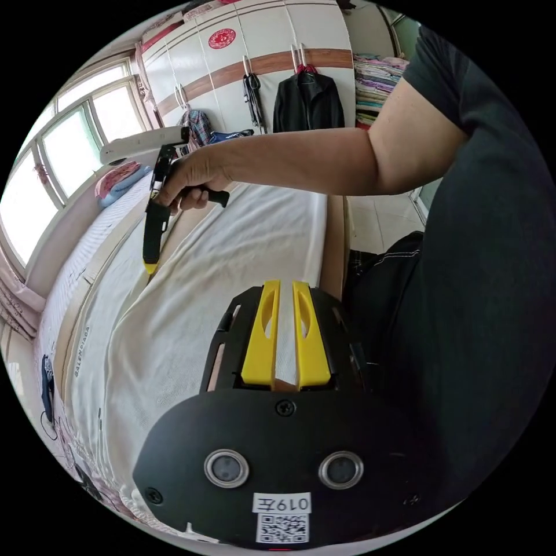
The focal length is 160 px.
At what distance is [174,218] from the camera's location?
1.488 feet

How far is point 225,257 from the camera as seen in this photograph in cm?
33.6

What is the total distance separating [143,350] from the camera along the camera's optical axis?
250 millimetres

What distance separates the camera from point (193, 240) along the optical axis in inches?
15.09

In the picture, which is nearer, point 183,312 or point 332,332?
point 332,332

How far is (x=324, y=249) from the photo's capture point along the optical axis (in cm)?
32.3

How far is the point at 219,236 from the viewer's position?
1.229ft

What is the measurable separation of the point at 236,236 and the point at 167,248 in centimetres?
22.3

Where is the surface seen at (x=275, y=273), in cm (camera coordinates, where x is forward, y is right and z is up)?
(29.9, -0.8, 1.6)

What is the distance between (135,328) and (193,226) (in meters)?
0.32

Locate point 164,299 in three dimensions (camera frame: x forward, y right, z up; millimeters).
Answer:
(306, -255, -39)

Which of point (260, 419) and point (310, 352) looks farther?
point (310, 352)

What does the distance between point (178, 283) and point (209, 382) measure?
0.33 m

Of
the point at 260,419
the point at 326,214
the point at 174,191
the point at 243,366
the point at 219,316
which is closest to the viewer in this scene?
the point at 260,419

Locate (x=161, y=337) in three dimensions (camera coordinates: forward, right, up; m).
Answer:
(0.259, -0.231, -0.109)

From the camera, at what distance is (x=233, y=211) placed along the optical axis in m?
0.42

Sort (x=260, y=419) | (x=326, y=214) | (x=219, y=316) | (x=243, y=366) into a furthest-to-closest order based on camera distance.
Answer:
(x=326, y=214) > (x=219, y=316) > (x=243, y=366) > (x=260, y=419)

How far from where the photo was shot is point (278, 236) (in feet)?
1.15

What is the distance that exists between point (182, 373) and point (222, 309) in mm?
133

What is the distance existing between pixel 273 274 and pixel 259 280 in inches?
1.07

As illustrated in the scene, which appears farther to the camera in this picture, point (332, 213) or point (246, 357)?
point (332, 213)

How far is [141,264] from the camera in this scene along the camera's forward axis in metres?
0.38

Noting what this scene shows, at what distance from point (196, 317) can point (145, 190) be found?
5.033 ft
